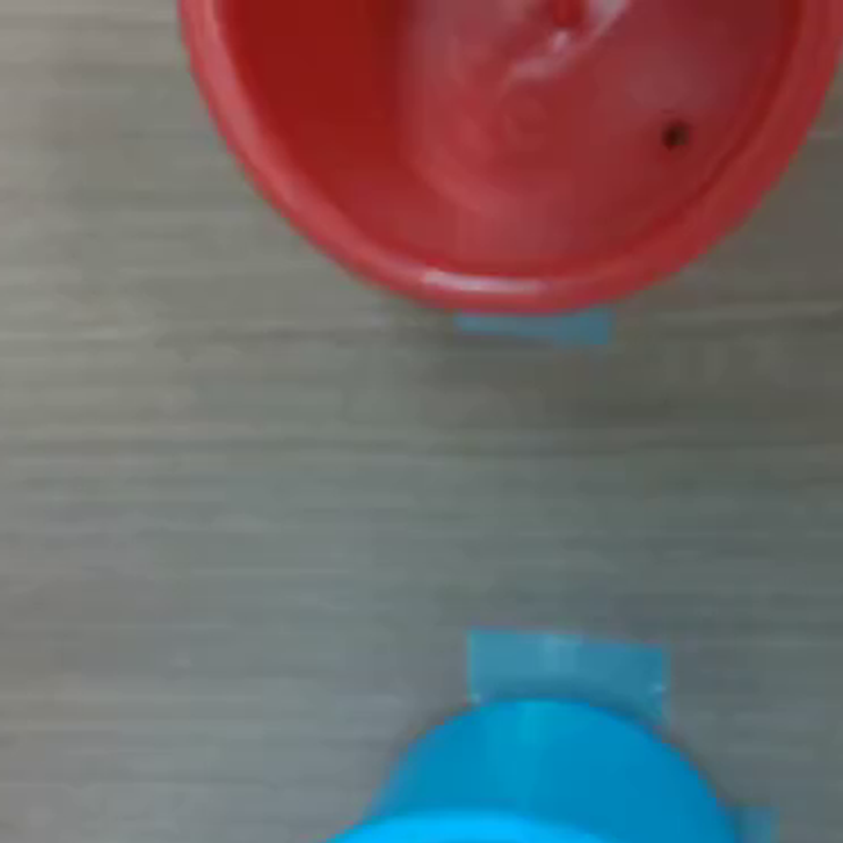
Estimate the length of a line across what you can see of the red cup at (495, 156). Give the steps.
Real size ≈ 8.2 cm
Endpoints: (239, 156), (792, 156)
Size in the image = 792 − 239 = 553 px
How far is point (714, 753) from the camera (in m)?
0.30
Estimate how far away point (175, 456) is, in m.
0.30
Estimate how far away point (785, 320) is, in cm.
27.3
